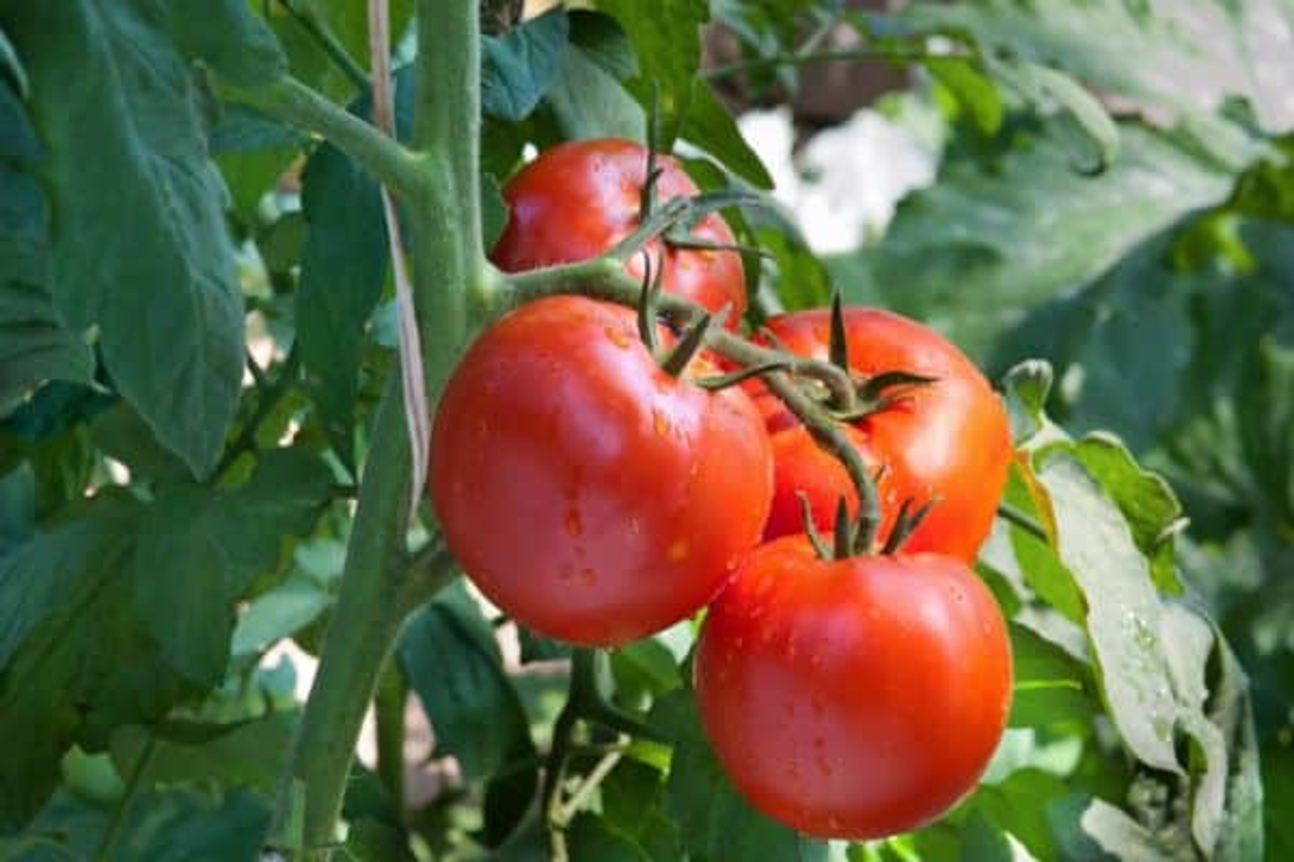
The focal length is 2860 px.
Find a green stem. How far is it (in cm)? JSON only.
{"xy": [730, 348], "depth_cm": 61.7}
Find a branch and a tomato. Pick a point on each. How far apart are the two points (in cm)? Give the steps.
Branch: pixel (335, 130), depth ≈ 62.0 cm
Tomato: pixel (592, 477), depth ≈ 59.1 cm
Gap across the image ≈ 9.3 cm
Depth gap = 62.0 − 59.1 = 2.9 cm
Straight-line distance = √(gap across the image² + depth gap²) = √(9.3² + 2.9²) = 9.7 cm
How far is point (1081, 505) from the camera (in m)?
0.745
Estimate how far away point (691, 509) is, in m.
0.596
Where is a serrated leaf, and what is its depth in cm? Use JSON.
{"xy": [343, 274], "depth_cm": 66.2}
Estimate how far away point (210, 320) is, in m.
0.569
